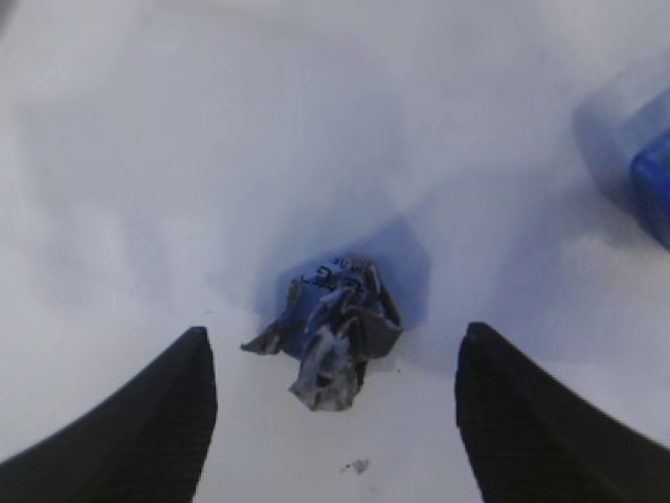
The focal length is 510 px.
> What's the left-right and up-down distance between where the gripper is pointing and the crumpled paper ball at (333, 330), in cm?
right: 0.0, up: 0.6
